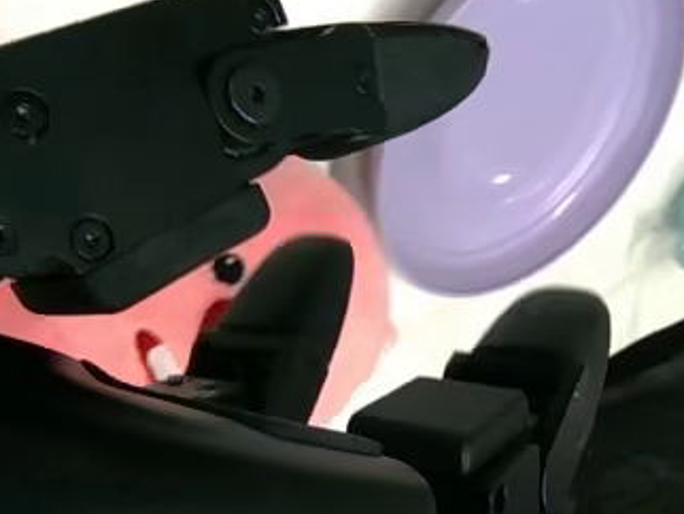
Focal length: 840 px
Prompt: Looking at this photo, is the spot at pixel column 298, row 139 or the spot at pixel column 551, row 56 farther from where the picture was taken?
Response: The spot at pixel column 551, row 56 sits farther back.

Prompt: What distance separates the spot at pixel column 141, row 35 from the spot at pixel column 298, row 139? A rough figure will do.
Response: I'd say 2 centimeters.

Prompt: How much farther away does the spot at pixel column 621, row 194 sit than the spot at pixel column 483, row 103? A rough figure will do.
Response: Looks like 8 centimeters.

